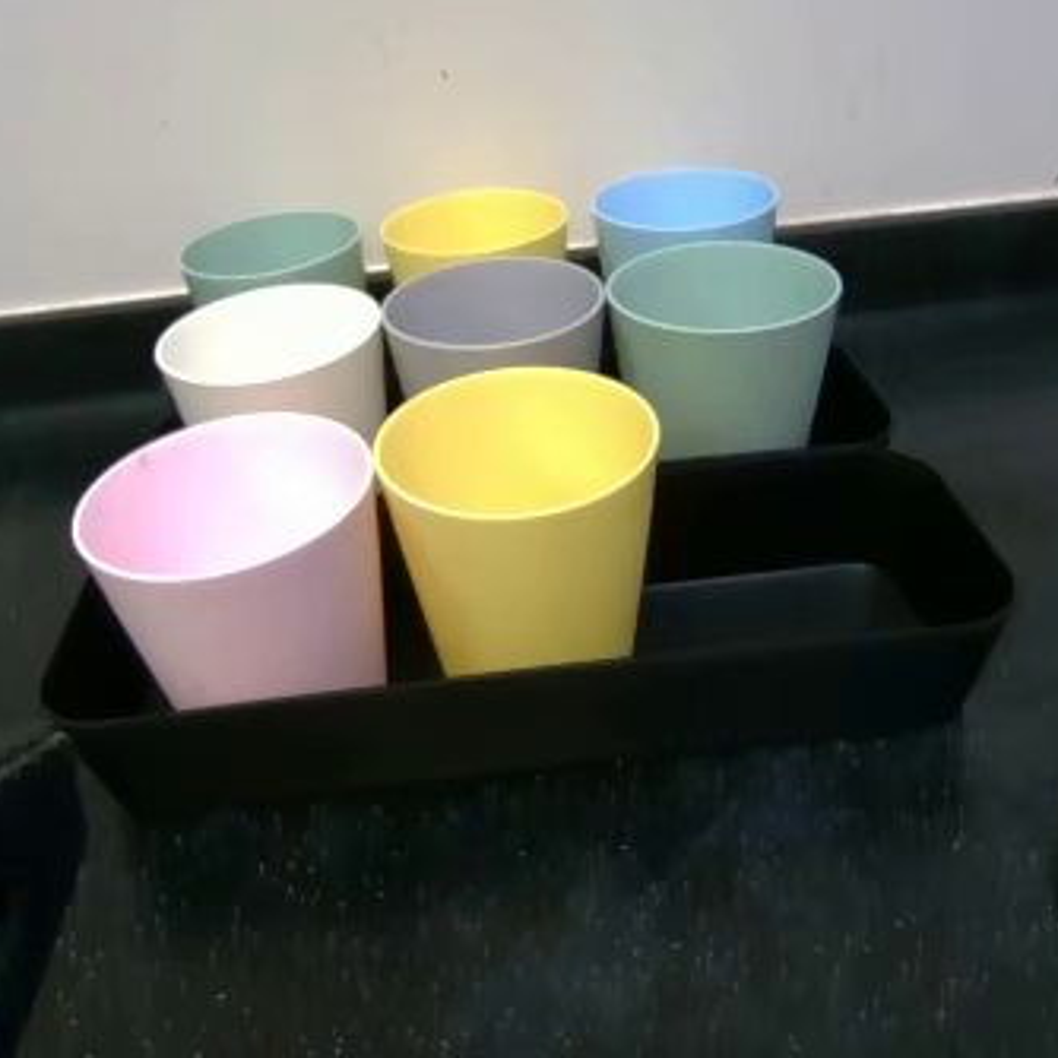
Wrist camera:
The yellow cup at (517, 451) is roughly 0.06 m across.
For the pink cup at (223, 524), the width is 0.06 m.
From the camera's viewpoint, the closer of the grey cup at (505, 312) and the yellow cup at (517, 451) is the yellow cup.
